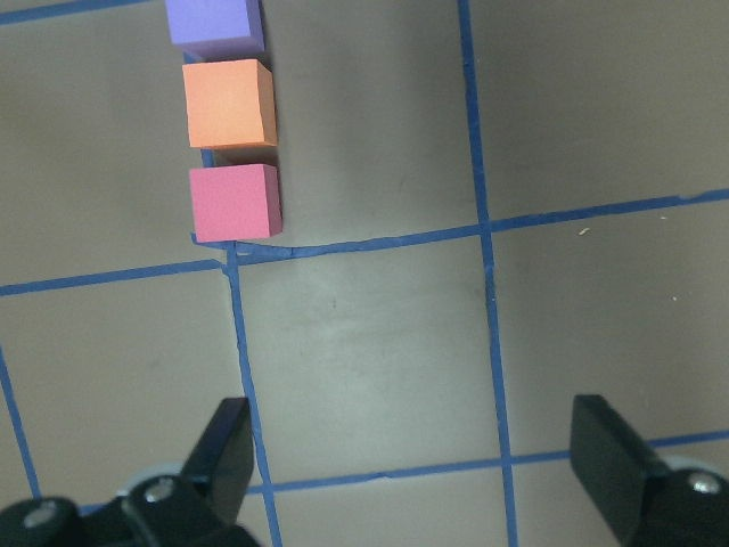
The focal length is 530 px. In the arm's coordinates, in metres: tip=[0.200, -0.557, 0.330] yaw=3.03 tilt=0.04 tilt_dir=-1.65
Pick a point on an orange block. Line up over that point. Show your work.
Orange block: at (231, 111)
Going straight down, the gripper lands at: (395, 254)
Gap right in the picture ≈ -0.126 m
Gap up in the picture ≈ 0.122 m
Picture right, in the arm's axes = (cos(yaw), sin(yaw)) = (cos(3.03), sin(3.03)) = (-0.994, 0.111)
Picture up, in the arm's axes = (-sin(yaw), cos(yaw)) = (-0.111, -0.994)
Move = gap right · picture right + gap up · picture up = -0.126 · (-0.994, 0.111) + 0.122 · (-0.111, -0.994) = (0.112, -0.135) m
New position = tip + move = (0.200, -0.557) + (0.112, -0.135) = (0.312, -0.692) m
Distance to move = √(0.112² + (-0.135)²) = 0.175 m
Lined up before moving (within 0.02 m)? 0.175 ≥ 0.02, so no
